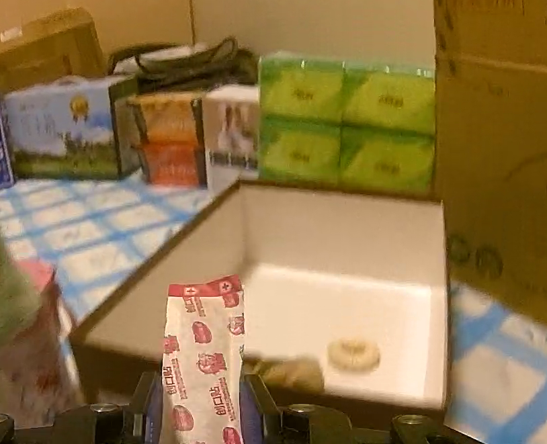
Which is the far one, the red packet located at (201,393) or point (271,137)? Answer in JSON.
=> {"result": "point (271,137)"}
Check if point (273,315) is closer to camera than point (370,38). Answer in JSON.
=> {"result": true}
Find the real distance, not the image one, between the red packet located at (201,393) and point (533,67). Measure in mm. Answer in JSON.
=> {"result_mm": 469}
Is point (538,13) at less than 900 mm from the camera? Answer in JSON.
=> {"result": true}
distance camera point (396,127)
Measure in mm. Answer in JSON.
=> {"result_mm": 623}
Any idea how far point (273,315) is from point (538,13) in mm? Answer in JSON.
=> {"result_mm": 425}
